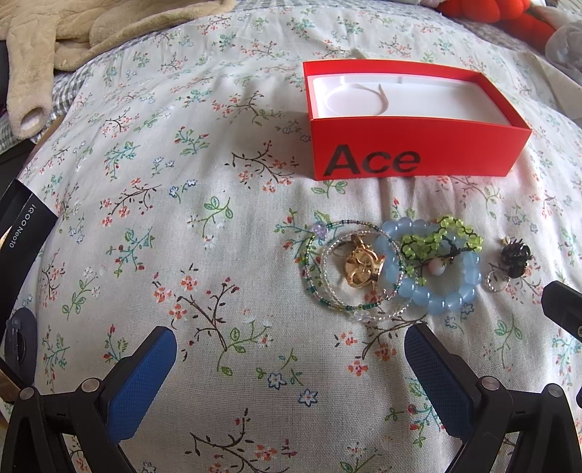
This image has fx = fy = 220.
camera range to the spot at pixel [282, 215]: 181 millimeters
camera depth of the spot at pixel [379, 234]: 170 millimeters
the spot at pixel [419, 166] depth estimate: 178 millimeters
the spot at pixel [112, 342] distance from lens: 137 millimeters
